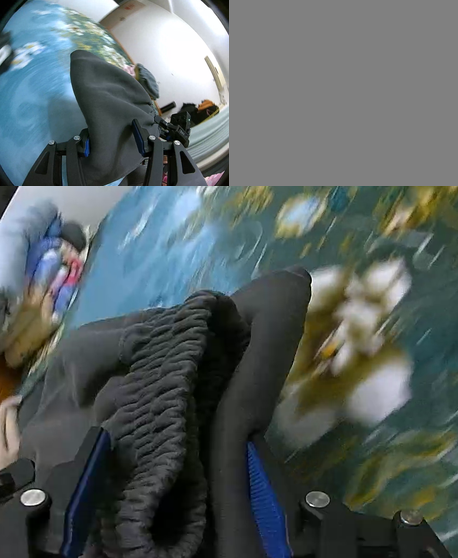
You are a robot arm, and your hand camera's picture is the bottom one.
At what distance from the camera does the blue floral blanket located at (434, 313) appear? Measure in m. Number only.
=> 0.193
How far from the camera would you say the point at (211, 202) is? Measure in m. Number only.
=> 0.576
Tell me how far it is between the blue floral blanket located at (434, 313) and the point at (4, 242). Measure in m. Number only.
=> 1.272
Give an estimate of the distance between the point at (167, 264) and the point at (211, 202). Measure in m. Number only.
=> 0.151
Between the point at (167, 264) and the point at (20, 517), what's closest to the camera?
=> point at (20, 517)
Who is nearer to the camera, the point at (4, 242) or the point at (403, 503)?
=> point at (403, 503)
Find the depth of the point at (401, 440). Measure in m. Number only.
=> 0.178
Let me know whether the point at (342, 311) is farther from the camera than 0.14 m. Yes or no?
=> Yes
